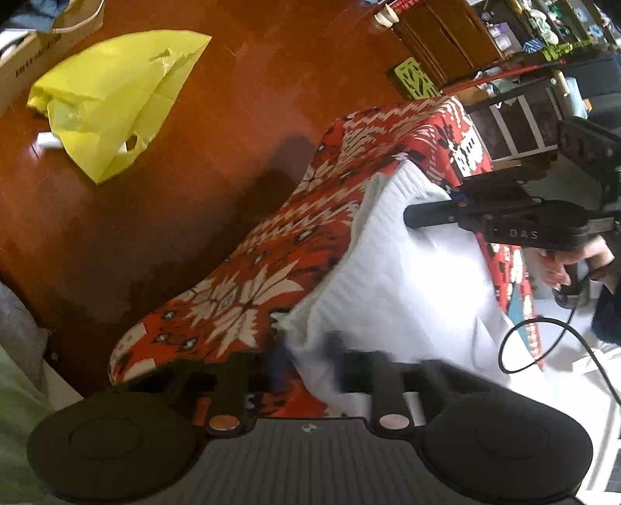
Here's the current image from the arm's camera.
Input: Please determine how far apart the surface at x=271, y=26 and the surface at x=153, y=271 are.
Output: approx. 1073 mm
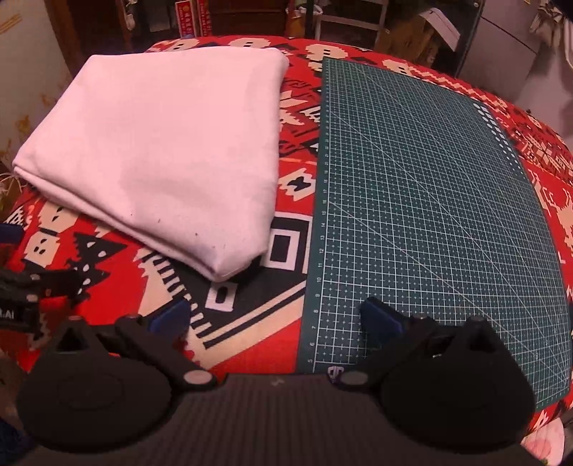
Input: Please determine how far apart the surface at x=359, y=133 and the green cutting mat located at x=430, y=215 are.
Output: approx. 111 mm
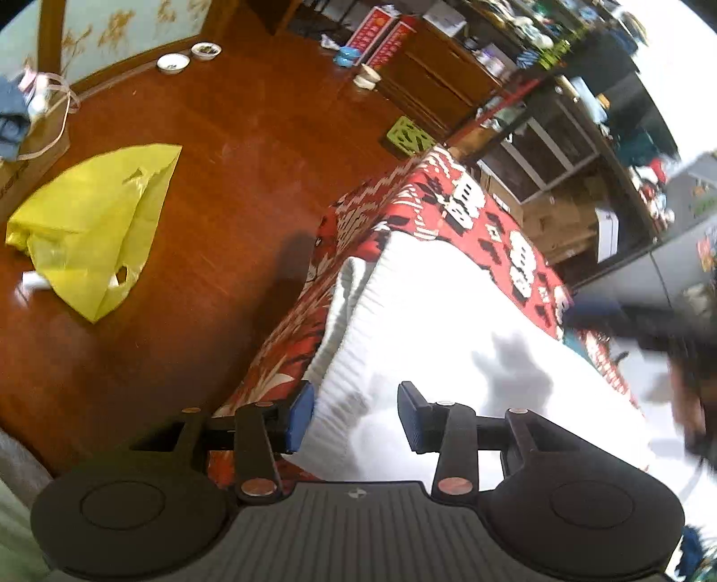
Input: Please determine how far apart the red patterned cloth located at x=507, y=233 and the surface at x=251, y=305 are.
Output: approx. 553 mm
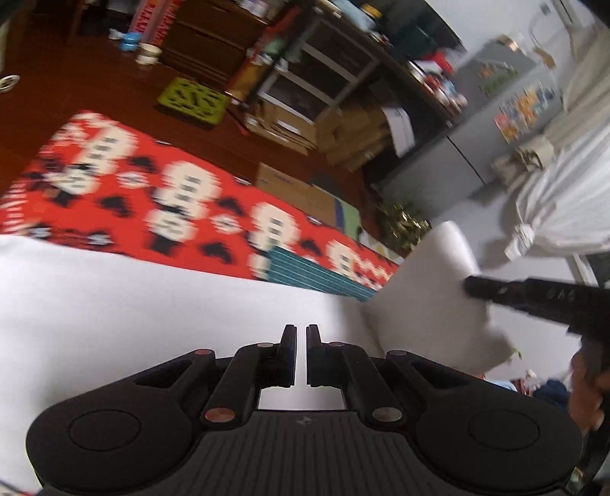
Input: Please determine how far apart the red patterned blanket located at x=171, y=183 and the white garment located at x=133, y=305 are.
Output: approx. 166 mm
